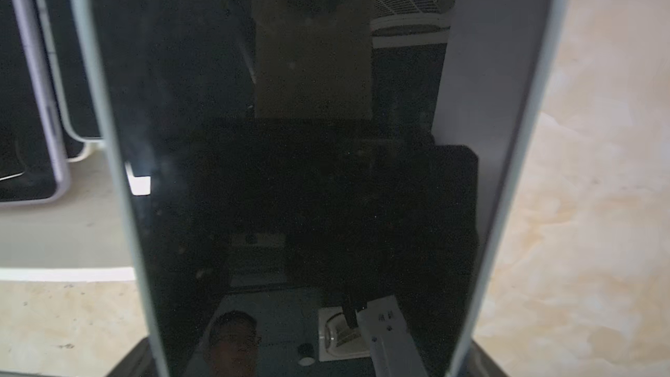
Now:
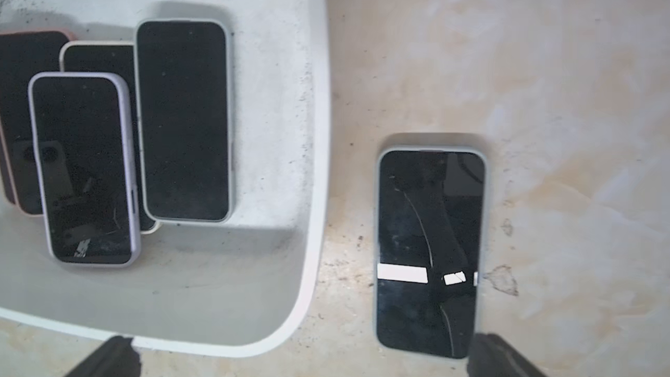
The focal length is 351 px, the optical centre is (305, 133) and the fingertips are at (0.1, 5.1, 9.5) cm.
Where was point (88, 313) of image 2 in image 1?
[11, 254]
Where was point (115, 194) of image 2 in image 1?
[23, 117]
